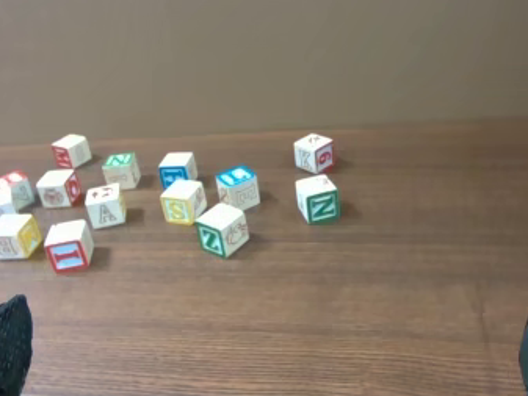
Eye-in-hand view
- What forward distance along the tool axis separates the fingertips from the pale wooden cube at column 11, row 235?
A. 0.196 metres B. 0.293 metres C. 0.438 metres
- B. 0.293 metres
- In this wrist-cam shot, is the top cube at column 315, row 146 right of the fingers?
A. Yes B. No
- A. Yes
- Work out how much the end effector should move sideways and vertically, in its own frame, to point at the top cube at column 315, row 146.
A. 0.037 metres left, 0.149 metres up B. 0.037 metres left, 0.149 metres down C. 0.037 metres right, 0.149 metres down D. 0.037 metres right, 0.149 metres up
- C. 0.037 metres right, 0.149 metres down
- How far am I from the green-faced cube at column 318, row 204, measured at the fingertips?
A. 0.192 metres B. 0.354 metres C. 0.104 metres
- B. 0.354 metres
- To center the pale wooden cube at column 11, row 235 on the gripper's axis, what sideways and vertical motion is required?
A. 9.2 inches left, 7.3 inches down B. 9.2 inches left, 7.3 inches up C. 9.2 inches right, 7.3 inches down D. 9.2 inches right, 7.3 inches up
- A. 9.2 inches left, 7.3 inches down
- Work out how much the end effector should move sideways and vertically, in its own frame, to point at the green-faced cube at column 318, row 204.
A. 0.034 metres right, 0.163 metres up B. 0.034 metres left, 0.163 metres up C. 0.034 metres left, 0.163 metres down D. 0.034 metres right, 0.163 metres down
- D. 0.034 metres right, 0.163 metres down
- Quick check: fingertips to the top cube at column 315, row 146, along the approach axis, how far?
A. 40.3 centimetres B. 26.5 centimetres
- A. 40.3 centimetres
